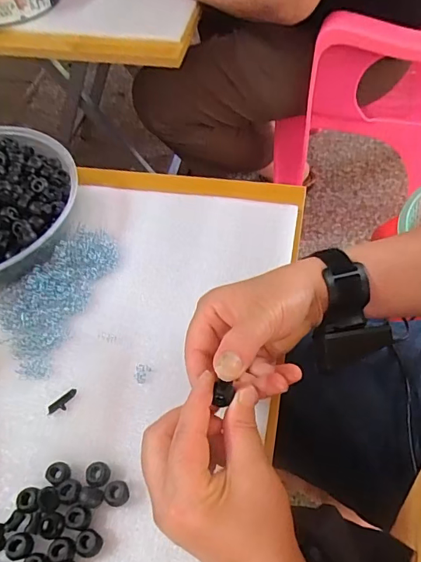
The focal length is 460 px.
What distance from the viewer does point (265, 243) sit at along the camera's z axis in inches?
18.60

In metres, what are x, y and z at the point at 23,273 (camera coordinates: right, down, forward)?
(-0.179, -0.005, 0.454)

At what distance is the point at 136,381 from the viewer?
0.384 meters

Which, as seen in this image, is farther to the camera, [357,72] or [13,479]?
[357,72]

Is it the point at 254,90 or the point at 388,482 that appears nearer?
the point at 388,482

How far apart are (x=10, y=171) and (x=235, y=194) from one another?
233mm

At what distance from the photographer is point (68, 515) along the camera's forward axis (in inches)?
12.48

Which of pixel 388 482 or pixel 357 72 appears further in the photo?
pixel 357 72

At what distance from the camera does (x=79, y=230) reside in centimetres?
48.5

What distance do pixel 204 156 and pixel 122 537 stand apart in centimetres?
77.3

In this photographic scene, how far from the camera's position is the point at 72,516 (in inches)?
12.45

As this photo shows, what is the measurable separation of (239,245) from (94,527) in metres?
0.287

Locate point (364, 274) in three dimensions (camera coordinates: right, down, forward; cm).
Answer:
(12.4, -0.4, 36.3)

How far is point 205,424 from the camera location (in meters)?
0.276

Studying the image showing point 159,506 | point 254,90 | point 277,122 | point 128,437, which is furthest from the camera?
point 277,122

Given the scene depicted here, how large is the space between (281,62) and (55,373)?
0.630 metres

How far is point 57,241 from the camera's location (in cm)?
47.5

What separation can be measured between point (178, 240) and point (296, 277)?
0.531 ft

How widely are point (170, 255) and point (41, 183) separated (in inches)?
5.93

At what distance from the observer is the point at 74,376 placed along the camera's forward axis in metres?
0.391

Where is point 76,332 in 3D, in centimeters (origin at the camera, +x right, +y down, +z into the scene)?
(-12.0, 4.8, 41.6)

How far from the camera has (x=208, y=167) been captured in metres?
1.001

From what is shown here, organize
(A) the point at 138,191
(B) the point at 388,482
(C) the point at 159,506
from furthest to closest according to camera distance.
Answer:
(A) the point at 138,191
(B) the point at 388,482
(C) the point at 159,506
